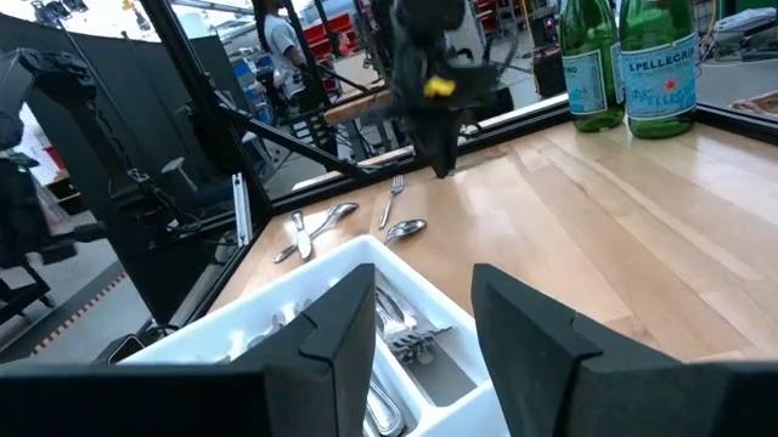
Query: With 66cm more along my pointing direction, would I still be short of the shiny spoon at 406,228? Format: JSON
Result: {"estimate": false}
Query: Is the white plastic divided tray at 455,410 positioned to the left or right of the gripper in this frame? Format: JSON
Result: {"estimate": "right"}
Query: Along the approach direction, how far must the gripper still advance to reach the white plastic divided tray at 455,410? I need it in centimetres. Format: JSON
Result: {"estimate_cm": 7.9}
